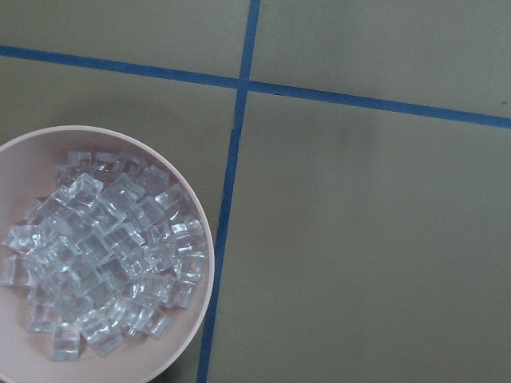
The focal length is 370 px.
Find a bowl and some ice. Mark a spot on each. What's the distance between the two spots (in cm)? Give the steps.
Bowl: pixel (29, 157), depth ≈ 29.0 cm
Ice: pixel (66, 334), depth ≈ 31.0 cm
Difference in the image plane ≈ 14.9 cm
Depth difference = 31.0 - 29.0 = 2.0 cm
Distance = sqrt(difference in the image plane^2 + depth difference^2) = sqrt(14.9^2 + 2.0^2) = 15.0 cm
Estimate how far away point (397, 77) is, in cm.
36.6
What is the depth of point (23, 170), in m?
0.30
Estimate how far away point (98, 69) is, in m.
0.36
